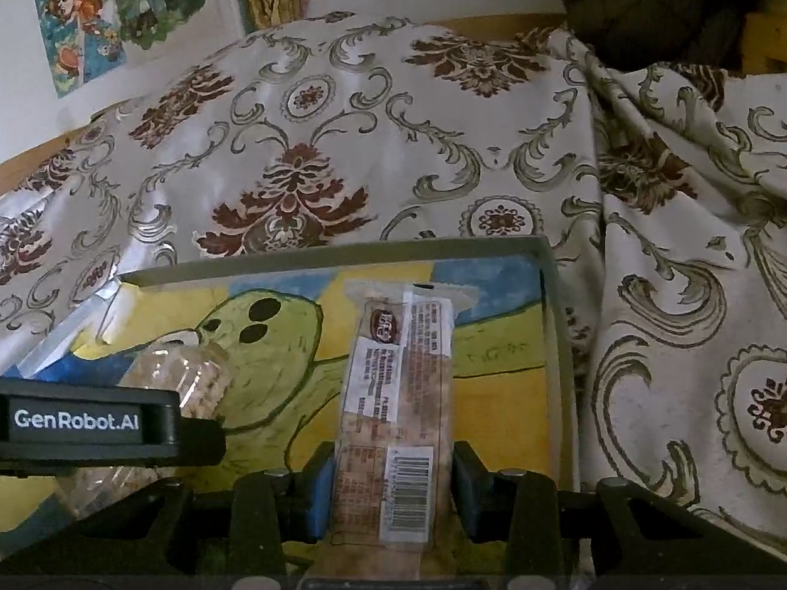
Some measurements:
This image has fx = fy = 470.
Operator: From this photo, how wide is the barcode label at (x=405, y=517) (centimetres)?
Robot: Approx. 1.3 centimetres
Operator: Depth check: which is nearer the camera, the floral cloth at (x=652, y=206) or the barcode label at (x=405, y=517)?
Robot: The barcode label
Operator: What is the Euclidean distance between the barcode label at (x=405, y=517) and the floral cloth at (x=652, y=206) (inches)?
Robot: Approx. 11.2 inches
